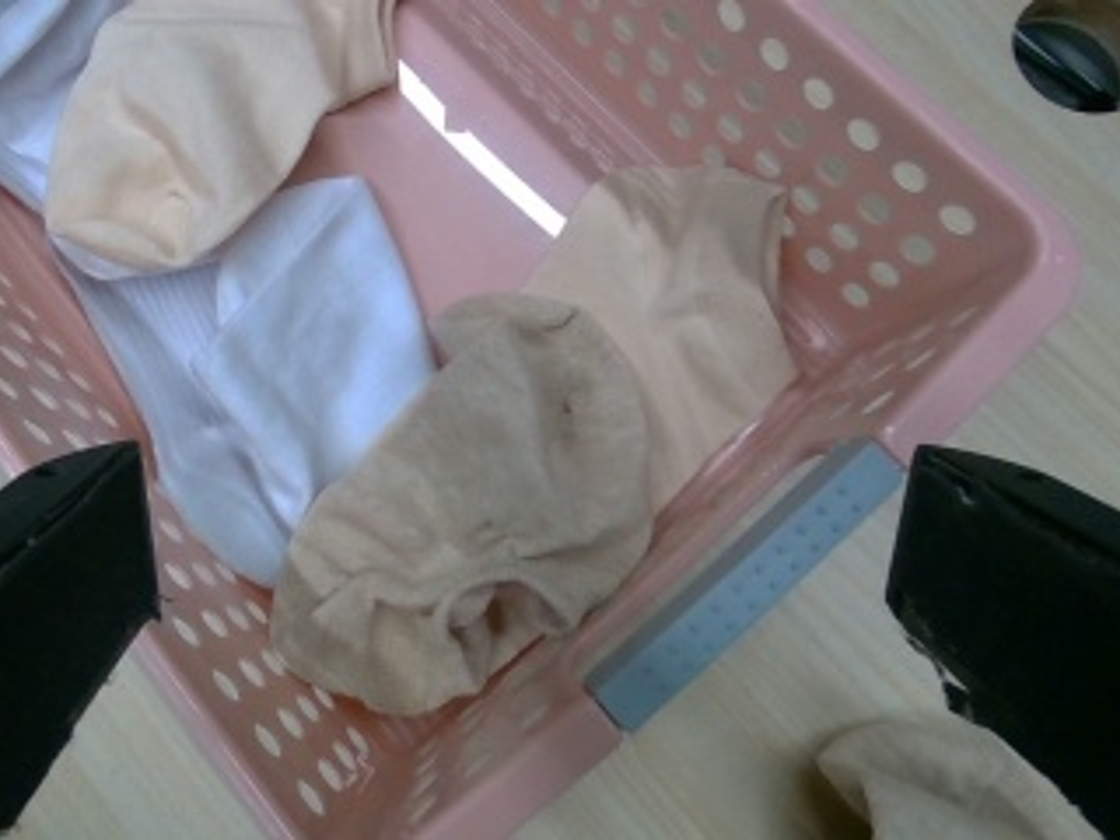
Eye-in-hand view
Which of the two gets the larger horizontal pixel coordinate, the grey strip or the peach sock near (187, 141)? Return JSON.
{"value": "the grey strip"}
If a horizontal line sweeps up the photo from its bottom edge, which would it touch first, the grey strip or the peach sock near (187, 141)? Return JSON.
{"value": "the grey strip"}
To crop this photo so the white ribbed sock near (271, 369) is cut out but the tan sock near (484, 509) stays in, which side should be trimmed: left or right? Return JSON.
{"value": "left"}
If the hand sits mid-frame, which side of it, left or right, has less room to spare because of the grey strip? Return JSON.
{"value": "right"}
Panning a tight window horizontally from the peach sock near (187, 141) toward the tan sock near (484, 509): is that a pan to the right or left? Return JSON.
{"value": "right"}
